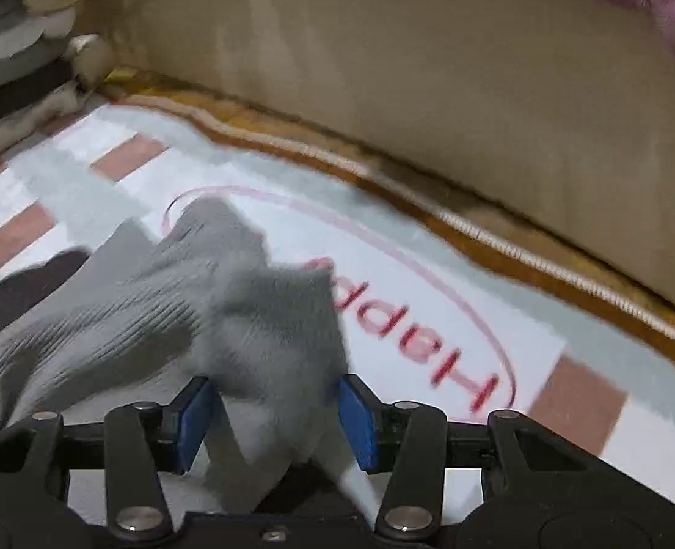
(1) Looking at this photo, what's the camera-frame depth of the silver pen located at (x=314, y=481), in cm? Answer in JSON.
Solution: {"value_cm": null}
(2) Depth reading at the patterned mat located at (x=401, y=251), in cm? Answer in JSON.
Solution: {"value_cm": 26.8}
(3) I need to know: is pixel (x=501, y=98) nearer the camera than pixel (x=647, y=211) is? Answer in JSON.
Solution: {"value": false}
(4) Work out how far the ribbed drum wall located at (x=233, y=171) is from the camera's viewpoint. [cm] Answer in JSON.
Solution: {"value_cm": null}
